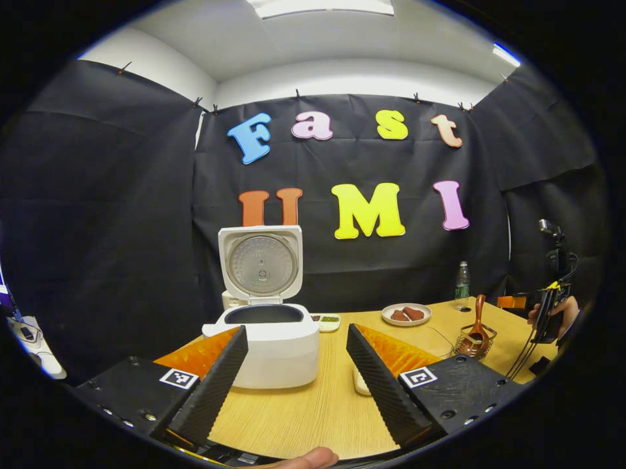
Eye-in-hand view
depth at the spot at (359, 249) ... 91 cm.
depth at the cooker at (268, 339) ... 28 cm.
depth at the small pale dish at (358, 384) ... 28 cm.
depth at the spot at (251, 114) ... 96 cm.
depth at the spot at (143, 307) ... 59 cm.
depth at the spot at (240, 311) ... 46 cm.
